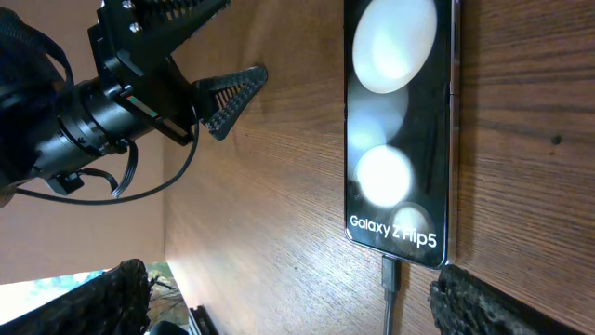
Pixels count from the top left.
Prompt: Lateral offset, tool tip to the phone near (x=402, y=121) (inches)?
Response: About 2.2 inches right, I think.

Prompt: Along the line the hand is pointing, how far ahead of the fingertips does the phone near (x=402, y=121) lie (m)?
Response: About 0.083 meters, forward only.

